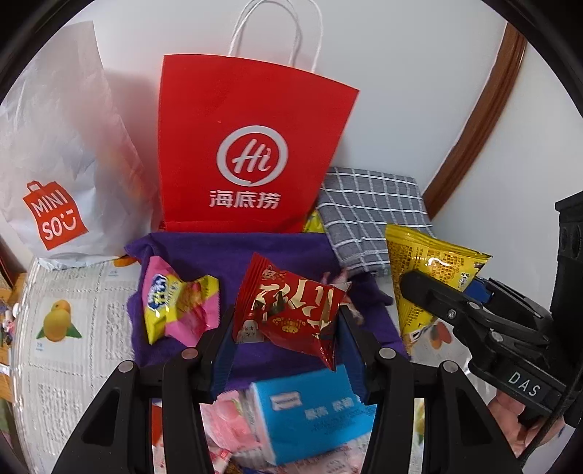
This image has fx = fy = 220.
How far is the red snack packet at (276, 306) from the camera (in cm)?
11.2
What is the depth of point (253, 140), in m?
0.231
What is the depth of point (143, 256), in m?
0.262
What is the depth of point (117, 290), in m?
0.238
